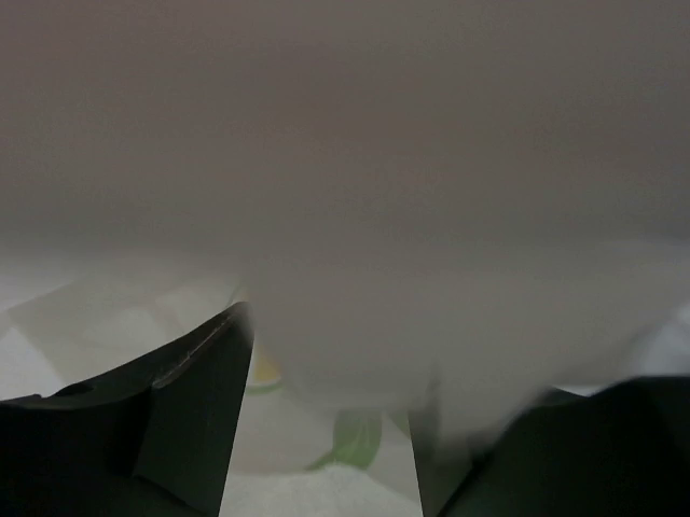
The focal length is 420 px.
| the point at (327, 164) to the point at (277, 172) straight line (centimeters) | 4 |
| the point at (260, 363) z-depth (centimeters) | 28 |
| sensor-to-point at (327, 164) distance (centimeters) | 30 |
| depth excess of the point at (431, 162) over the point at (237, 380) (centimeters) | 18 |
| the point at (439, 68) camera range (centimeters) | 32 |
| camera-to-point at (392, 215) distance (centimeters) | 31 |
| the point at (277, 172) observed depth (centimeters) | 29 |
